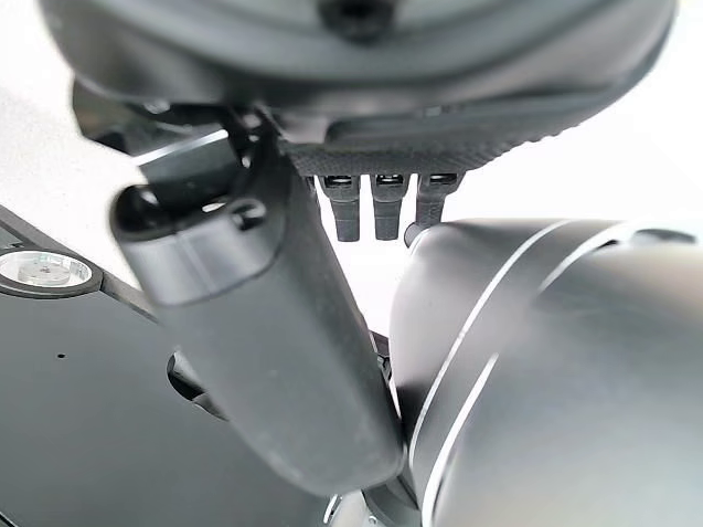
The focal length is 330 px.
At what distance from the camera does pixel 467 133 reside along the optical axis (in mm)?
62

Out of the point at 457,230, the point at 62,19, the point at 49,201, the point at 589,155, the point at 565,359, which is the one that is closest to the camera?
the point at 62,19

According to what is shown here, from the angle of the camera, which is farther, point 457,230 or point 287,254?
point 457,230

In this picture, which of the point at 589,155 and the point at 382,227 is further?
the point at 589,155

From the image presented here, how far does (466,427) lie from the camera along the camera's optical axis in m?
0.076

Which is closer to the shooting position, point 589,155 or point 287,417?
point 287,417

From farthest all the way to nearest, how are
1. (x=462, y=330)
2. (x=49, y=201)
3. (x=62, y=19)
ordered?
(x=49, y=201) → (x=462, y=330) → (x=62, y=19)

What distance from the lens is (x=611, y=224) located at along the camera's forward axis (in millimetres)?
89

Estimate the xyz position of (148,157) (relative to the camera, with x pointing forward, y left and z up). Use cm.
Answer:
(5.9, 3.6, 1.9)

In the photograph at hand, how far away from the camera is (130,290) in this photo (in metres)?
0.687

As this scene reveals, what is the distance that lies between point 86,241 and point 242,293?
817 millimetres

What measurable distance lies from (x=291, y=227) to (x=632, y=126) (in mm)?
564

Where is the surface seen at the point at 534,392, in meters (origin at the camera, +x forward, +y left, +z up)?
(0.067, -0.037, -0.026)

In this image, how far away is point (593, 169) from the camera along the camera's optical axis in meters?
0.459

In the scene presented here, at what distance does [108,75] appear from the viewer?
4.9 cm

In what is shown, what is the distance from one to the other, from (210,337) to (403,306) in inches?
3.22

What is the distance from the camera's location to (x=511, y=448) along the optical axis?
0.065 meters

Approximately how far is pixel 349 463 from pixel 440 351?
0.130 feet

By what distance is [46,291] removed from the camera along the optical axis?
2.025 feet

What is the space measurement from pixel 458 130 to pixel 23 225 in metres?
0.988

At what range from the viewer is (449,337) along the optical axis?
0.094 metres

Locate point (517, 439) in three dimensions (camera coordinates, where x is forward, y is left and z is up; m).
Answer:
(0.065, -0.033, -0.035)
